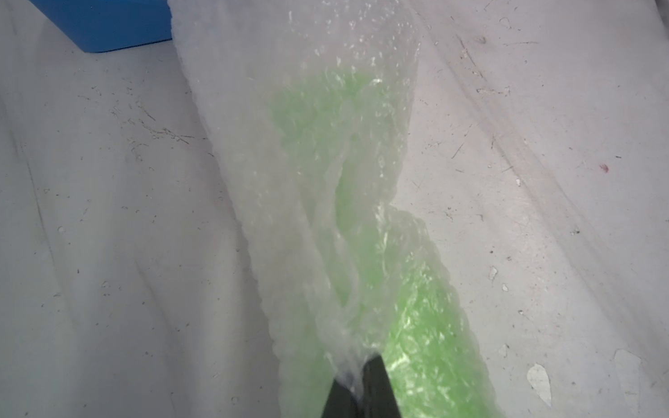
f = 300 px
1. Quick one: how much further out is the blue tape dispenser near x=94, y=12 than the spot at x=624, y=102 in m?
Approximately 0.052 metres
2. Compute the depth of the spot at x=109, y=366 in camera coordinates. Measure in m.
Approximately 0.201 metres
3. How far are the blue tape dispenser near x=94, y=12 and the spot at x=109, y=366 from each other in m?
Approximately 0.228 metres
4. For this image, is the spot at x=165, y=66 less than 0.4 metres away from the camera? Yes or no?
Yes
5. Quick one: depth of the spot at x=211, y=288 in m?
Approximately 0.201 metres
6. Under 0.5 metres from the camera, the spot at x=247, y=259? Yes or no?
Yes
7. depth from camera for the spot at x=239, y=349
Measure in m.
Approximately 0.189 metres
